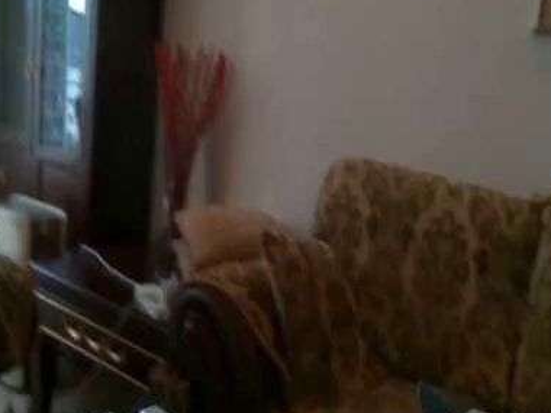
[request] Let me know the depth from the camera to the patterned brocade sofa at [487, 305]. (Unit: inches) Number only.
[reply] 57.5
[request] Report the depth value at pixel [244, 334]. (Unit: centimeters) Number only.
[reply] 123.7
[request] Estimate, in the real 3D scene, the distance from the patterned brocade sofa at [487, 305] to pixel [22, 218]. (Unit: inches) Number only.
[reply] 73.0
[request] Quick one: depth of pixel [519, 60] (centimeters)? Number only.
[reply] 172.2
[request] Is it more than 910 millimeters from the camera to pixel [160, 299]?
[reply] yes
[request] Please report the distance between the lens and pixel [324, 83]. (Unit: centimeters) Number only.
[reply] 211.8
